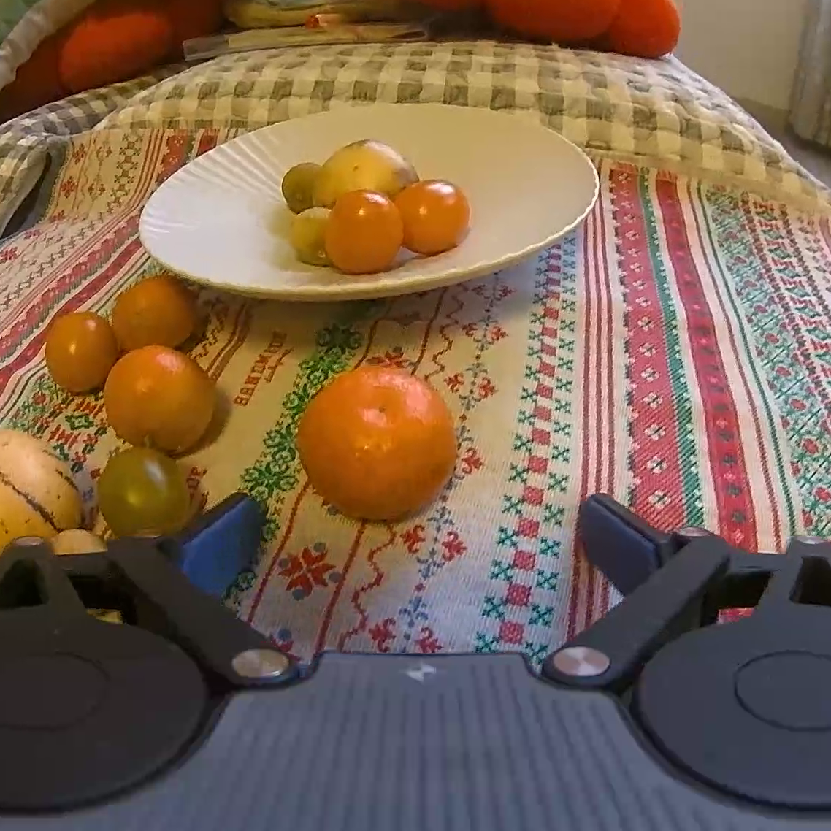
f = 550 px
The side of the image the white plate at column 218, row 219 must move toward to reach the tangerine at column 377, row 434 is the right.
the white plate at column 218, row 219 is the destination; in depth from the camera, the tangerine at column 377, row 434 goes farther
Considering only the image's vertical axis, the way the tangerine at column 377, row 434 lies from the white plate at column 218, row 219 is down.
